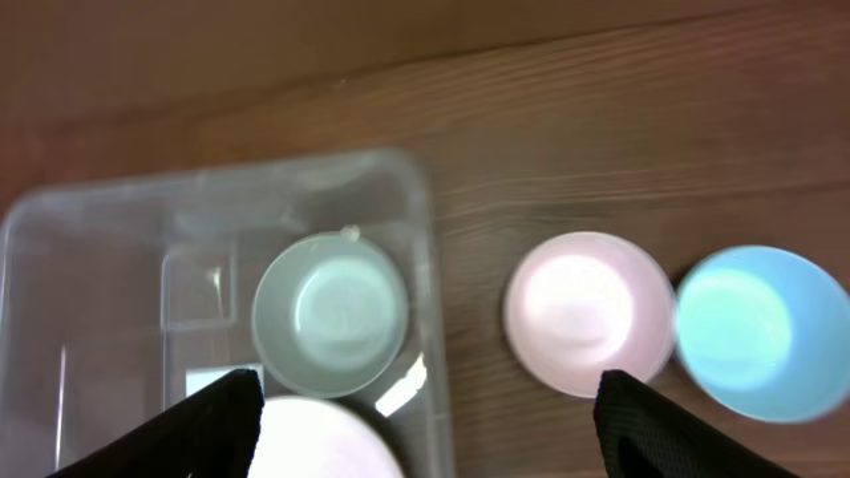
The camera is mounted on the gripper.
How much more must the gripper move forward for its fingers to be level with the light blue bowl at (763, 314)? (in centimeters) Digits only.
21.7

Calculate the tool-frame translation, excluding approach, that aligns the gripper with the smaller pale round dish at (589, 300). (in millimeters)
right 139; down 126

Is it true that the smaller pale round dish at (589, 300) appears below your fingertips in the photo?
no

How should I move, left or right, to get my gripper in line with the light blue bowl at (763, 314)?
right

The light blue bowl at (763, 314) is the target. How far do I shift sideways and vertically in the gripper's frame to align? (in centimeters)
right 27.4; down 12.8

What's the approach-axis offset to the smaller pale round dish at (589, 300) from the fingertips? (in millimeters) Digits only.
234

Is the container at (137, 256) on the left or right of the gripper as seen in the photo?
left

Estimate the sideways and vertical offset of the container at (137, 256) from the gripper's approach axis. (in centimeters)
left 27.4; down 11.6

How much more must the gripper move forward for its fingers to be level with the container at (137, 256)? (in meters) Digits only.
0.292

